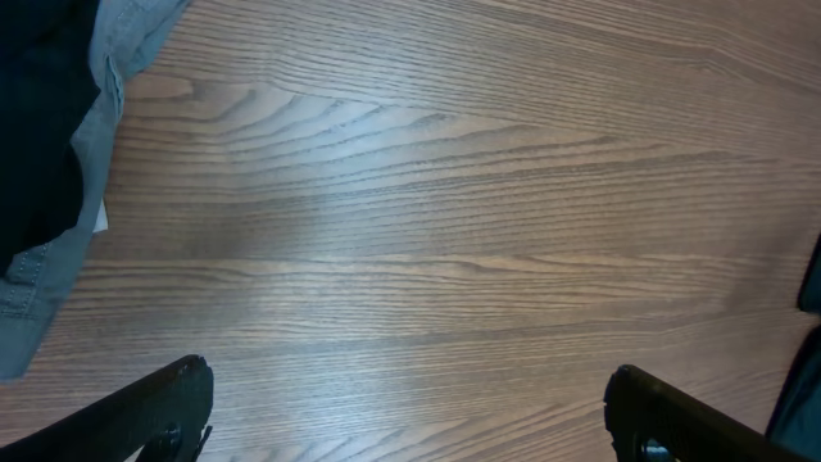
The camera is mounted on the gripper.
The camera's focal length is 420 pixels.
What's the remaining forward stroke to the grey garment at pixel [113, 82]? Approx. 0.164 m
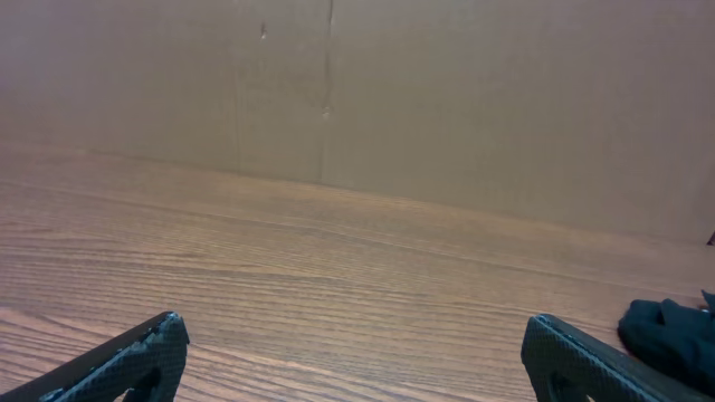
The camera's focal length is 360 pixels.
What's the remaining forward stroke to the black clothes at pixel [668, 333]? Approx. 0.203 m
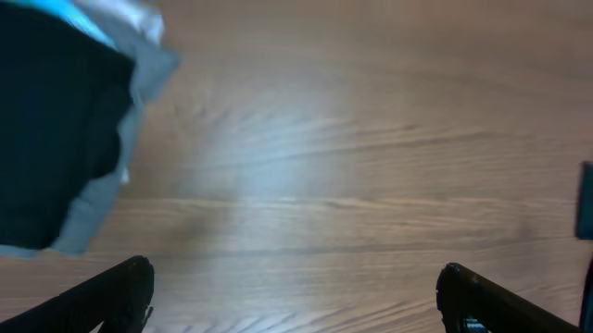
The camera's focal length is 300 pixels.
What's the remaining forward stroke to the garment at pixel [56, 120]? Approx. 0.170 m
